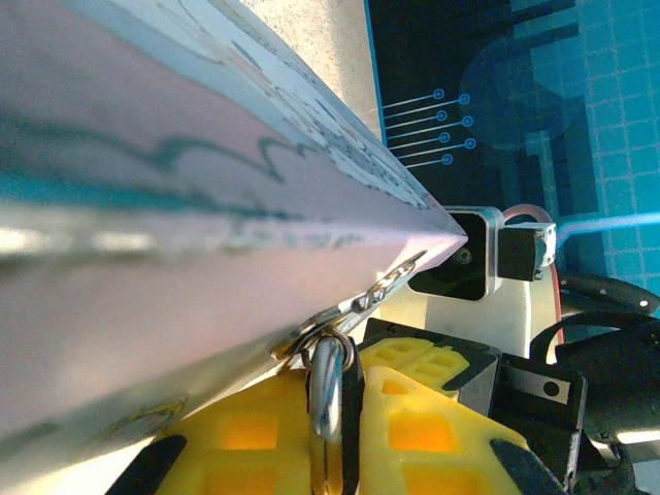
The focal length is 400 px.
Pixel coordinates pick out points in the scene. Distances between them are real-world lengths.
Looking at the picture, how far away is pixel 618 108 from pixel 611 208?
0.145 meters

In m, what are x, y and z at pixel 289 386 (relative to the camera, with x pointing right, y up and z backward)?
(-0.008, -0.028, -0.081)

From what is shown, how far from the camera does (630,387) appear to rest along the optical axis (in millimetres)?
199

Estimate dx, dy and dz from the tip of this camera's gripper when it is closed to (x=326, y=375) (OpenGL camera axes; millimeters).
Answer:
(-2, 11, 22)

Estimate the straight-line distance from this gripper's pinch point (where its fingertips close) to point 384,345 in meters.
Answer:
0.081

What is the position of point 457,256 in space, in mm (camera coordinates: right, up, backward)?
(59, -4, -187)

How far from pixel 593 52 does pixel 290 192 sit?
71.1cm

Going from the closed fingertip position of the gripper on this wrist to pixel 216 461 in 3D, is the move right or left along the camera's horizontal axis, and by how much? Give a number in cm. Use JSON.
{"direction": "left", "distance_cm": 1.8}

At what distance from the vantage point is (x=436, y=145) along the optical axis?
2.219ft

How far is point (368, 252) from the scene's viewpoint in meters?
0.077

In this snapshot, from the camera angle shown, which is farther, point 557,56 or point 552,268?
point 557,56

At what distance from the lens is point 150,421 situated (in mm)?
64

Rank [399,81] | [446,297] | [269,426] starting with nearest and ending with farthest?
1. [269,426]
2. [446,297]
3. [399,81]

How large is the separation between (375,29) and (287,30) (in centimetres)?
42.6

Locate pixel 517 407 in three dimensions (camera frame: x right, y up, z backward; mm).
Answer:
(82, -70, -174)

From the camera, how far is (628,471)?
0.222m

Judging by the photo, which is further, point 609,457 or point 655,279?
point 655,279

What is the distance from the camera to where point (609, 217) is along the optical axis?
23.02 inches

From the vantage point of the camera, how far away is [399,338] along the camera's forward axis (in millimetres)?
179

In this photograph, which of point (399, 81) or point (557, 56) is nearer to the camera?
point (557, 56)

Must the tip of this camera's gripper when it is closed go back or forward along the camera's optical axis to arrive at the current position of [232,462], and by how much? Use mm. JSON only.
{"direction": "back", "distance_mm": 36}

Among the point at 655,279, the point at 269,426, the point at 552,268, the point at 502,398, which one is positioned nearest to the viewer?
the point at 269,426

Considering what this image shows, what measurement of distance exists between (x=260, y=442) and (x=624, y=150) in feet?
2.265

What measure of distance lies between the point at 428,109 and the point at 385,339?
0.587m

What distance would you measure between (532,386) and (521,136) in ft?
1.817

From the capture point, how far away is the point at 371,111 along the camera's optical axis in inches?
23.54

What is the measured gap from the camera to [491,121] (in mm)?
641
